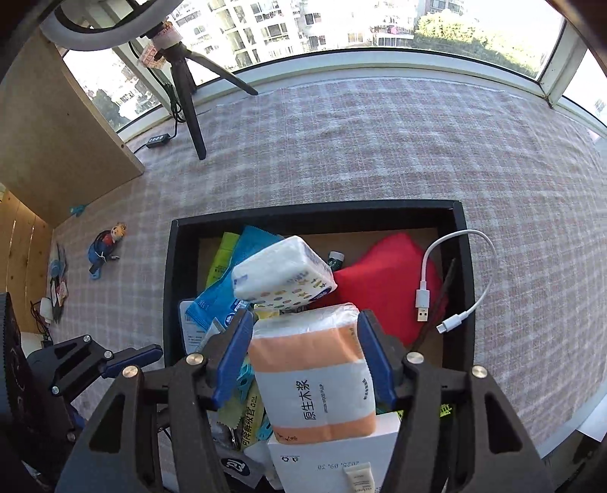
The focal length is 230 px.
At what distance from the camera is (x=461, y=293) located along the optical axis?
0.16m

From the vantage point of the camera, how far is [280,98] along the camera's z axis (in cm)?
29.6

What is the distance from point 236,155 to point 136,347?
308 mm

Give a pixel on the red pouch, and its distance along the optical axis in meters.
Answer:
(383, 284), 0.176 meters

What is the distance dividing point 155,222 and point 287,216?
0.22 m

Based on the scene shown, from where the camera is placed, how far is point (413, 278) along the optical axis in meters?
0.18

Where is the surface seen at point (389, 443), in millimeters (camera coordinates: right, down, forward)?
(65, 147, 125)

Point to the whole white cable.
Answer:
[423, 297]

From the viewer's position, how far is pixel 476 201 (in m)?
0.21

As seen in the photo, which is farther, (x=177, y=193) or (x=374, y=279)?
(x=177, y=193)

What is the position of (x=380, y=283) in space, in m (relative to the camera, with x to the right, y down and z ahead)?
(0.060, 0.024, 0.176)

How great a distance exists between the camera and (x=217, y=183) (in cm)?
27.8

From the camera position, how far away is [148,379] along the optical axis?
0.06m

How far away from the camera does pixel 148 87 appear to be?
0.24 m

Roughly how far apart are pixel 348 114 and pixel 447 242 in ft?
0.67

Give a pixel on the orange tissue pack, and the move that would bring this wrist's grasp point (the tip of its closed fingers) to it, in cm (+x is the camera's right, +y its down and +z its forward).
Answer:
(315, 383), offset (0.6, 4.7, 0.2)

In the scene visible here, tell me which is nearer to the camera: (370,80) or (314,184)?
(314,184)

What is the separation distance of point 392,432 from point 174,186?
38.4 centimetres

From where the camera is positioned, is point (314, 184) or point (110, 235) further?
point (110, 235)

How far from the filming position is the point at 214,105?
0.32 m
